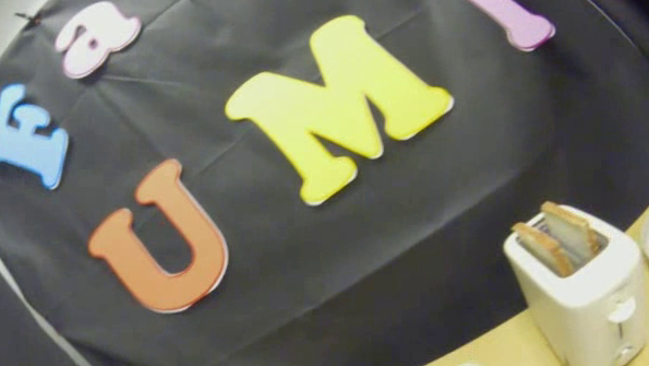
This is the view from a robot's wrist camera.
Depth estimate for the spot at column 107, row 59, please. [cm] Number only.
69.6

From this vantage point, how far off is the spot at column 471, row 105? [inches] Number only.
24.9

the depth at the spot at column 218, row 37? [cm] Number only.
68.8

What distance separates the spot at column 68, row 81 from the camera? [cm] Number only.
70.6

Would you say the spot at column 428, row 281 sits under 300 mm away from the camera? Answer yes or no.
no

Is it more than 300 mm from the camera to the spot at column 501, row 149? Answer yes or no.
yes

